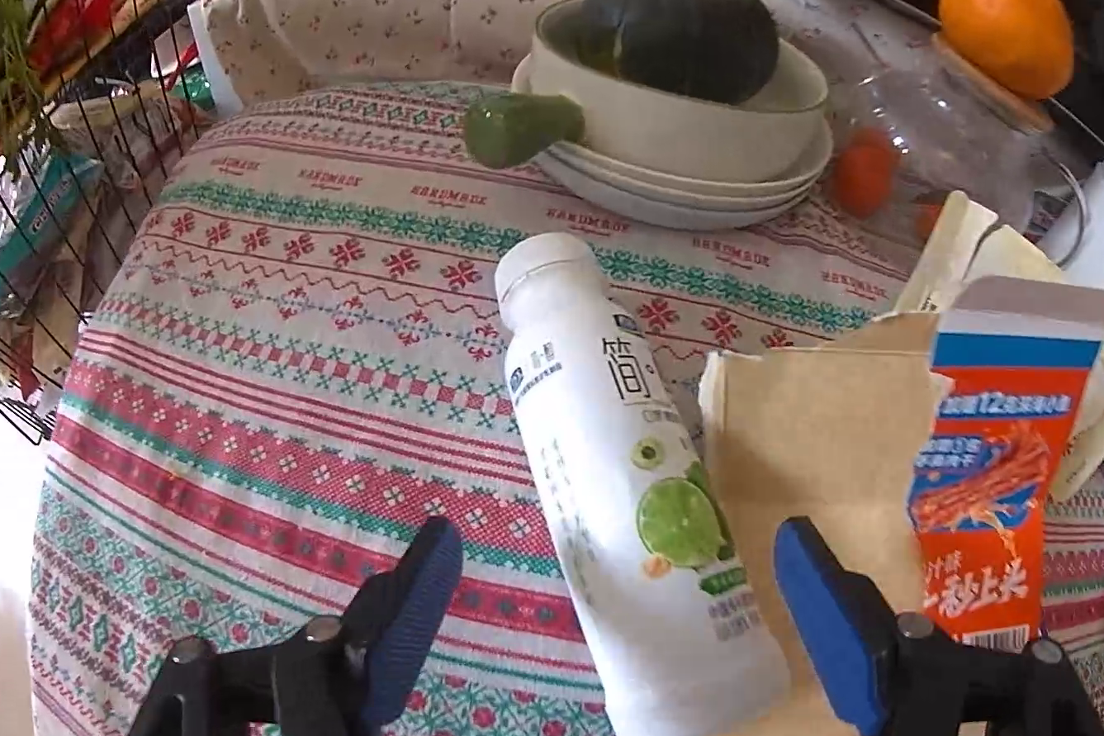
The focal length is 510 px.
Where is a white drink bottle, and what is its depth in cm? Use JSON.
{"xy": [686, 655], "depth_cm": 10.7}
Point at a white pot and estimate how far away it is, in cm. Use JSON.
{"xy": [755, 140], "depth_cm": 18.3}
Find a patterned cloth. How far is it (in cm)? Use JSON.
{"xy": [282, 391], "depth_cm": 16.3}
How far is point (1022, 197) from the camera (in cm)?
21.5
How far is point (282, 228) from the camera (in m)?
0.198
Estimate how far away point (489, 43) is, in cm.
28.6
